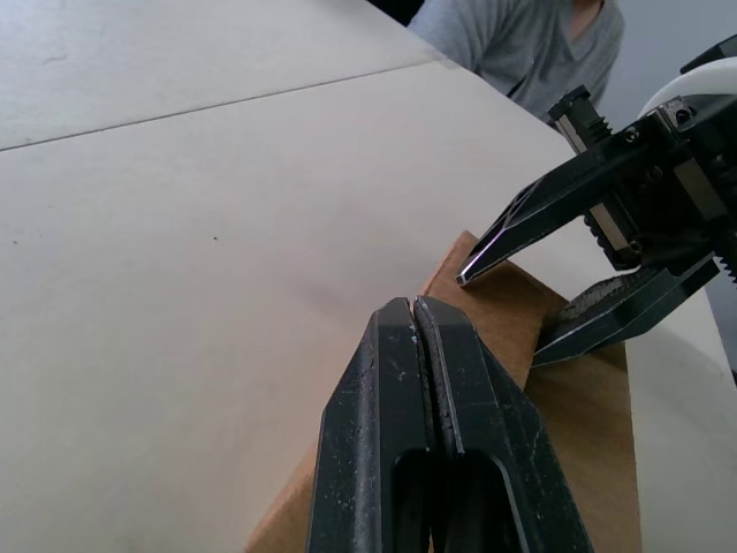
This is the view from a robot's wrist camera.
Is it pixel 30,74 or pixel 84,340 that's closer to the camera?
pixel 84,340
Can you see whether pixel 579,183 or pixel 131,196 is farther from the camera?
pixel 131,196
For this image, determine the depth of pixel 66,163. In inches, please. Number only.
7.2
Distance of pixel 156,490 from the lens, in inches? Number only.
4.5
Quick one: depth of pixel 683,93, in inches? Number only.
5.6
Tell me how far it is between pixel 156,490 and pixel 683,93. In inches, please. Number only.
7.6
